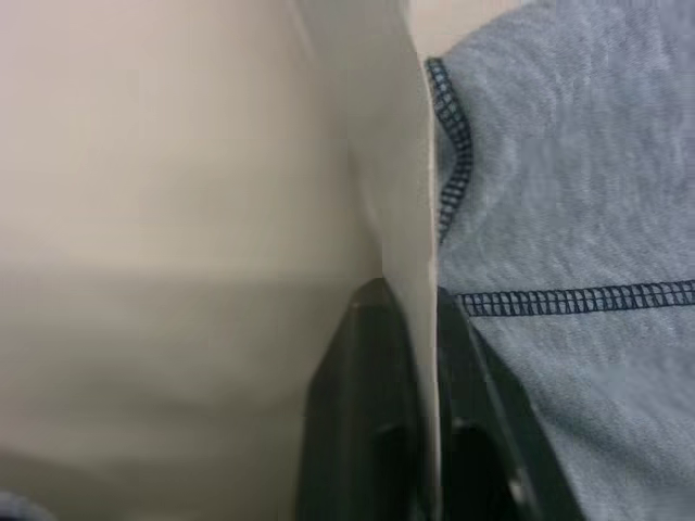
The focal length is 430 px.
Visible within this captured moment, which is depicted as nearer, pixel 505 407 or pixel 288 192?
pixel 505 407

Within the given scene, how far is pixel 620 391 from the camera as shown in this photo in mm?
91

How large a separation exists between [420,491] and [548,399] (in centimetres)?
4.3

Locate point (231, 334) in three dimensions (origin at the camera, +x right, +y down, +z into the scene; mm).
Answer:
(-25, 16, 91)

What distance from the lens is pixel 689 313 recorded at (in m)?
0.100

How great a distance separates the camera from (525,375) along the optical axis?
9.1 centimetres

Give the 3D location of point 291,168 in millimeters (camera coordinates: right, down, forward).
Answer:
(-12, -21, 95)

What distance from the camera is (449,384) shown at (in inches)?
2.46

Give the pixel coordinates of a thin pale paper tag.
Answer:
[391, 164]

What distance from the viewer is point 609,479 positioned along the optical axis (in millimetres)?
89

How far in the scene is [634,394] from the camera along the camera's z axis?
0.091 meters

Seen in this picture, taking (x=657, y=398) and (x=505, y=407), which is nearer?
(x=505, y=407)

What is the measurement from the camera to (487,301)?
3.73 inches

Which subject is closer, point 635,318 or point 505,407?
point 505,407

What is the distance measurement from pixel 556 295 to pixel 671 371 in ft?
0.104

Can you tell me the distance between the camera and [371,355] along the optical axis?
6.5cm

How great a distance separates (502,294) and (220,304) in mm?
61

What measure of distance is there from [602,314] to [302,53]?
0.295 feet
